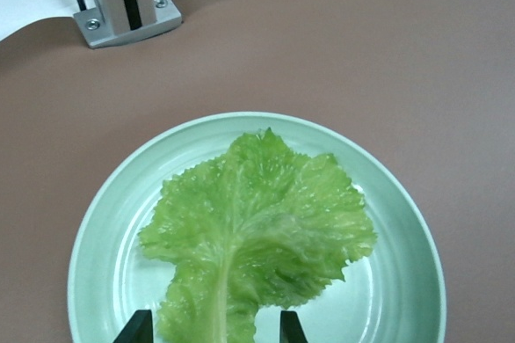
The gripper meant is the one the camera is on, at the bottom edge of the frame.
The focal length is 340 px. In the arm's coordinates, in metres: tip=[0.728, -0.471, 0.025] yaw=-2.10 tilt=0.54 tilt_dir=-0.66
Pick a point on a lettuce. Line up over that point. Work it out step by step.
Lettuce: pixel (260, 224)
Going straight down, the gripper lands at: (215, 339)
Offset right in the picture ≈ 0.024 m
Offset up in the picture ≈ 0.054 m
Picture right, in the arm's axes = (cos(yaw), sin(yaw)) = (cos(-2.10), sin(-2.10)) = (-0.505, -0.863)
Picture up, in the arm's axes = (-sin(yaw), cos(yaw)) = (0.863, -0.505)
Move = offset right · picture right + offset up · picture up = 0.024 · (-0.505, -0.863) + 0.054 · (0.863, -0.505) = (0.034, -0.048) m
Target = tip + move = (0.728, -0.471) + (0.034, -0.048) = (0.762, -0.519) m
Length of the move = √(0.034² + (-0.048)²) = 0.059 m
Lined up before moving (within 0.02 m)? 0.059 ≥ 0.02, so no
